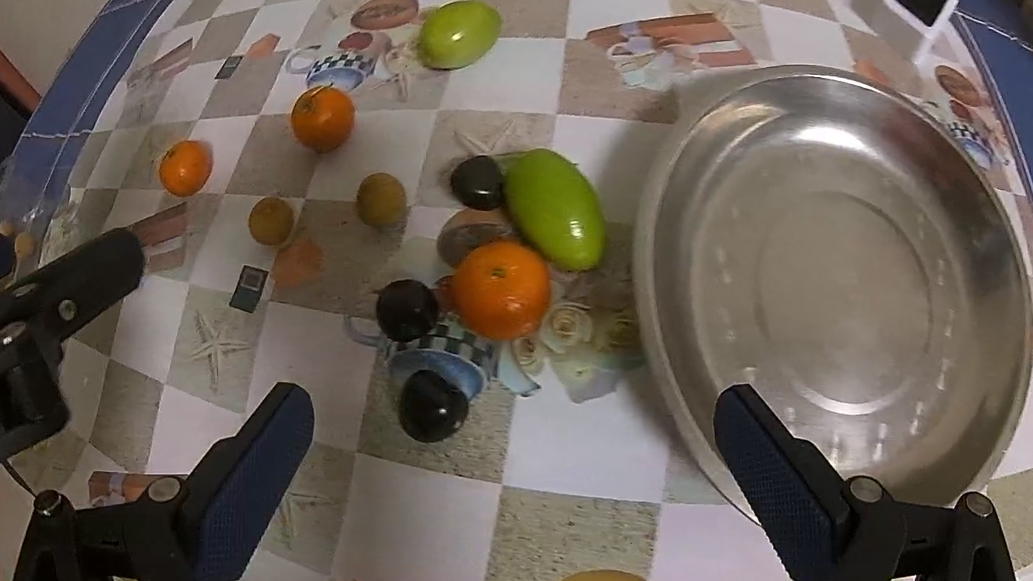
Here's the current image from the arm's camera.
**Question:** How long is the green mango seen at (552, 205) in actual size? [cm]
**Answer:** Somewhere around 5.7 cm.

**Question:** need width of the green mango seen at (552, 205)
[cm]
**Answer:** 3.5 cm

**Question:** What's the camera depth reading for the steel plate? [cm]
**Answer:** Around 19.9 cm.

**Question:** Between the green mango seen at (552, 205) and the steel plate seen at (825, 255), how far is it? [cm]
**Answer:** About 13.9 cm.

